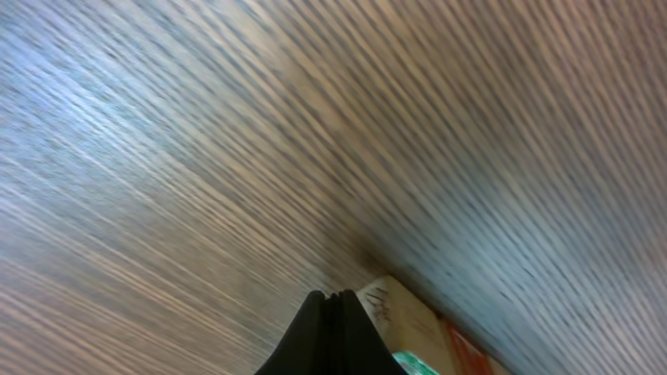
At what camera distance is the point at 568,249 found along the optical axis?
0.370 feet

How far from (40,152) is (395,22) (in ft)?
0.345

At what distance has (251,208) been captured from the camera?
0.345 feet

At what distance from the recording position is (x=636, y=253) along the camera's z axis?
114mm

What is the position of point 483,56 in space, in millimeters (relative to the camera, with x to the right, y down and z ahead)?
(38, -33, 85)

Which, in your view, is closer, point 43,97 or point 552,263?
point 43,97

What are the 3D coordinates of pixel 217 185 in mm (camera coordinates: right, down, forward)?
(-35, -1, 101)

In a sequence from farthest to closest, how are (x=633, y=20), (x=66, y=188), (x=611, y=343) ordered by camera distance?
1. (x=611, y=343)
2. (x=66, y=188)
3. (x=633, y=20)

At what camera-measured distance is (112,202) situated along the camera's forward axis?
0.342 feet

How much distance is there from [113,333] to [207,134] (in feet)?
0.316

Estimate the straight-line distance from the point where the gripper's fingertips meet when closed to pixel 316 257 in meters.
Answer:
0.022

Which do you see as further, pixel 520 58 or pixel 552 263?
pixel 552 263

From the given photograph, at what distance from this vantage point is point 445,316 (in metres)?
0.126

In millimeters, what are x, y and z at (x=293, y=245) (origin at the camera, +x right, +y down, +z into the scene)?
(-13, 19, 111)

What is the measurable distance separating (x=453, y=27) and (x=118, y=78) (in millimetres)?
86

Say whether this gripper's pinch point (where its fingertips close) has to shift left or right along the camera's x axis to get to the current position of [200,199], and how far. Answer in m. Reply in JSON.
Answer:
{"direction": "left", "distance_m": 0.040}

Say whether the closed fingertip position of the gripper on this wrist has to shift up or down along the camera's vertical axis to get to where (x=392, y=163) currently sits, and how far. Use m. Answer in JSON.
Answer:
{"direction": "up", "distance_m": 0.041}

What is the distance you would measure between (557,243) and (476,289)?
31 mm

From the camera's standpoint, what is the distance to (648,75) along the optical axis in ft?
0.285

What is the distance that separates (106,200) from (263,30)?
7.1 centimetres

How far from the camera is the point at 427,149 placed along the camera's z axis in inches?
3.79

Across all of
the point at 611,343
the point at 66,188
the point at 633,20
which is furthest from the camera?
the point at 611,343

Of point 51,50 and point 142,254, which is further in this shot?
point 142,254

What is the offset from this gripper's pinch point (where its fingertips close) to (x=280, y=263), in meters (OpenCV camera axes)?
(-0.017, -0.009, 0.020)

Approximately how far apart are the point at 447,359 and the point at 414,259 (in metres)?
0.033

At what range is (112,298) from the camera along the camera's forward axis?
0.123 metres

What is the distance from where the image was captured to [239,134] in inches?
3.71
